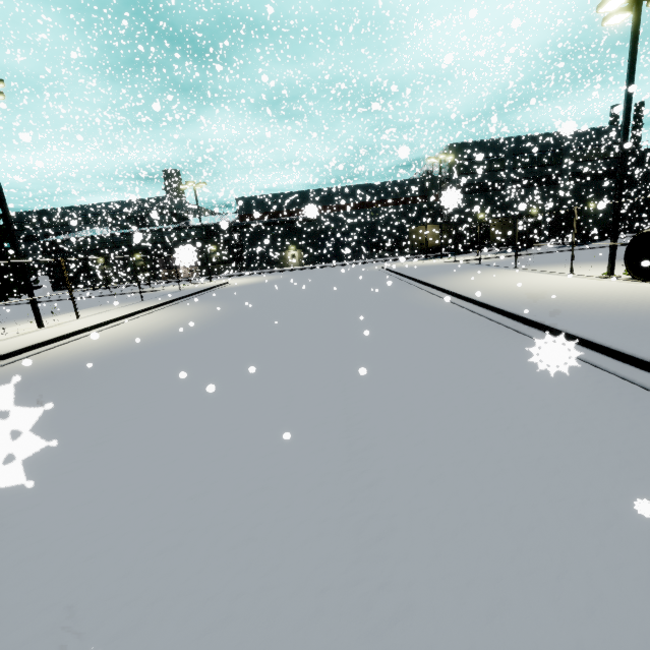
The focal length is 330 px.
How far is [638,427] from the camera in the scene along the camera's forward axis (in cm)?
391

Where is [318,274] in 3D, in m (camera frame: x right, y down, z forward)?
(-0.61, -5.31, 33.92)

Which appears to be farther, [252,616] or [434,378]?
[434,378]

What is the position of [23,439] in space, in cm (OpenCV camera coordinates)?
(-39, 15, 42)

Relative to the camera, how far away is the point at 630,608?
2.10m

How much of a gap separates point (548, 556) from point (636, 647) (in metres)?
0.60

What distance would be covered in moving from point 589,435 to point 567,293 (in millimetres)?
8797

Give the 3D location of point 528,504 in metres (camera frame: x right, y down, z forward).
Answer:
(1.87, 1.65, 2.99)

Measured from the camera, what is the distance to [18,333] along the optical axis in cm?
1391

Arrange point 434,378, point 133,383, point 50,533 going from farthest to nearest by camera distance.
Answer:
point 133,383, point 434,378, point 50,533

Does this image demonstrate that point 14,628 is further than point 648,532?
No

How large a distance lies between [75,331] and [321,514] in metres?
14.2

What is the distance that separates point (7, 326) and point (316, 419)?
2132 cm

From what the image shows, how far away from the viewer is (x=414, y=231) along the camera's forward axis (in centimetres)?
3855

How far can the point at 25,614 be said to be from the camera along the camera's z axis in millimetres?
2462

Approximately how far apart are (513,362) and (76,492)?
7.04m

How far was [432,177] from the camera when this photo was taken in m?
46.2

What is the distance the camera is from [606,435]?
3.83 metres

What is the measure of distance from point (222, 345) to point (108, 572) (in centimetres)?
720

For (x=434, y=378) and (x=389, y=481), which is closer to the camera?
(x=389, y=481)

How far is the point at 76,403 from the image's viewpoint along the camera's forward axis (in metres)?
6.41

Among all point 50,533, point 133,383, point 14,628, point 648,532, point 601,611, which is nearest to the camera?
point 601,611

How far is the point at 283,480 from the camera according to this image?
361cm
